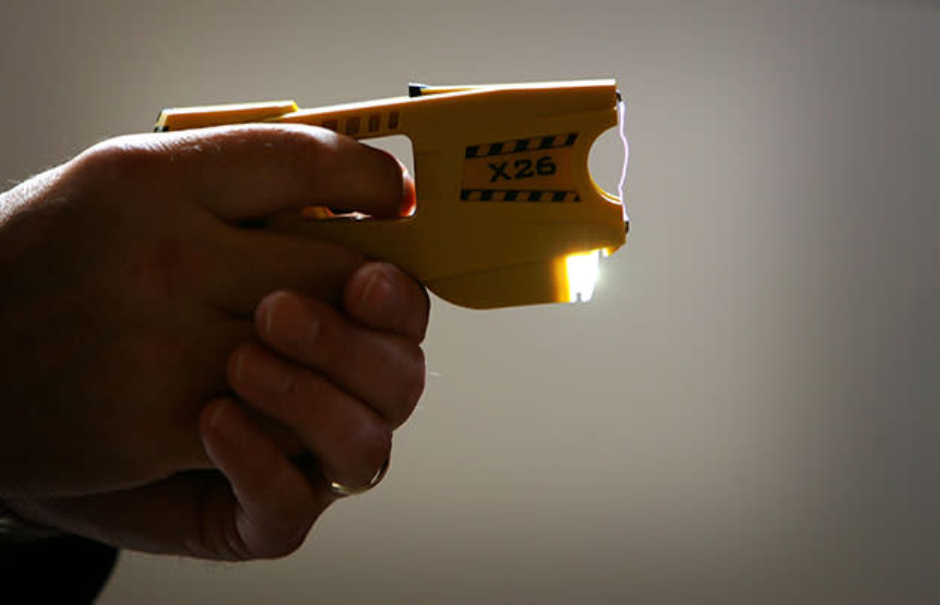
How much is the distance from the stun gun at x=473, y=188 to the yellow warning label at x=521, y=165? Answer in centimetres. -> 1.7 cm.
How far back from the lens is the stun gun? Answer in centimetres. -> 29.9 cm.
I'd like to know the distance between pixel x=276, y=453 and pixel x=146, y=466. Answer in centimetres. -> 4.1 cm.
